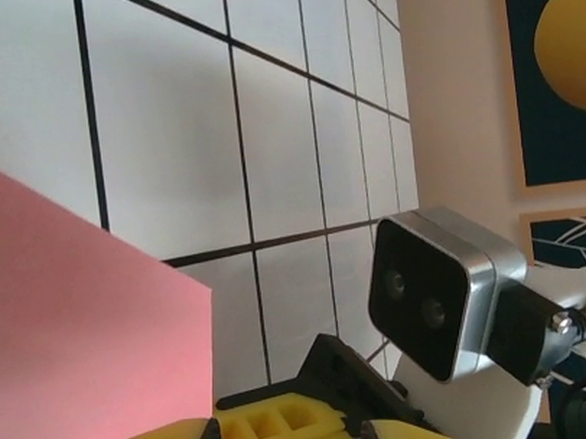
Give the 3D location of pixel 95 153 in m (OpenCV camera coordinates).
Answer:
(-0.065, -0.021, 0.186)

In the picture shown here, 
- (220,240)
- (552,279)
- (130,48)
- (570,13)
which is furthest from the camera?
(570,13)

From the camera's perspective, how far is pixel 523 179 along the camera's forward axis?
2.210ft

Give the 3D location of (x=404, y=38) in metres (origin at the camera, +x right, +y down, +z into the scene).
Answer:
(0.138, -0.223, 0.713)

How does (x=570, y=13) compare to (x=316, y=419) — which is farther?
(x=570, y=13)

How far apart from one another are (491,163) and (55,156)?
1.973ft

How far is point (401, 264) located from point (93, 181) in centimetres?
10.2

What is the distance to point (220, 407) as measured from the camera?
0.556ft

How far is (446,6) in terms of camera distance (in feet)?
2.284

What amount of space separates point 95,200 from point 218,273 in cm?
7.6

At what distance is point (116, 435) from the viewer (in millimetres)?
125

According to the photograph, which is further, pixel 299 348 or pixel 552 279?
pixel 299 348

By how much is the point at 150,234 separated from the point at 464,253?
0.111m

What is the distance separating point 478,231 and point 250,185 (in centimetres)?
13.6

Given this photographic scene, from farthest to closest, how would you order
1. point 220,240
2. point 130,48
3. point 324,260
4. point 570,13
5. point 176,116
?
point 570,13, point 324,260, point 220,240, point 176,116, point 130,48

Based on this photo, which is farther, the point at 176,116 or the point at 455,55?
the point at 455,55

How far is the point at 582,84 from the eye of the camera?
648 millimetres

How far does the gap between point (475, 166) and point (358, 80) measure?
0.278 m

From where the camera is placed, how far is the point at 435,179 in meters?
0.707

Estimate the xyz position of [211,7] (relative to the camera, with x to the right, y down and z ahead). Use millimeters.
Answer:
(-38, -97, 265)

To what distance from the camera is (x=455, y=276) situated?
0.156 m

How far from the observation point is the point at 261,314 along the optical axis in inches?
11.02

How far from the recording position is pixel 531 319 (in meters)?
0.151
